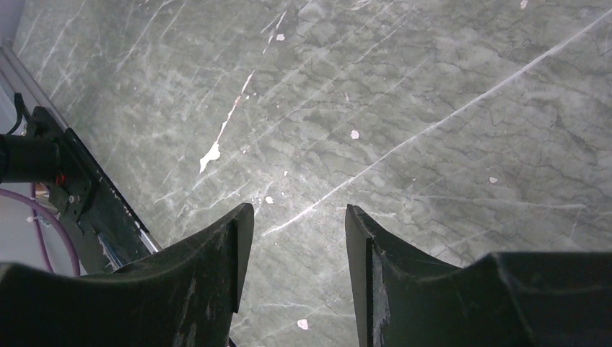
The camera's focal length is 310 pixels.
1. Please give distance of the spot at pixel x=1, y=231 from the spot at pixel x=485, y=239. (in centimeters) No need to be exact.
73
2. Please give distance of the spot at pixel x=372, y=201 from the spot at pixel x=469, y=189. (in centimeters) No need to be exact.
7
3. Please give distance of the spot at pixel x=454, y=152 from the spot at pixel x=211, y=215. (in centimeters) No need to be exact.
23
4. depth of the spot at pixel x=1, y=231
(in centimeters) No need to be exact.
53
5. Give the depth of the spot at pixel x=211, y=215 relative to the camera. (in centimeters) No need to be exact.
31
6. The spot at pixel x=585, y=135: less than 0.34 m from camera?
Yes.
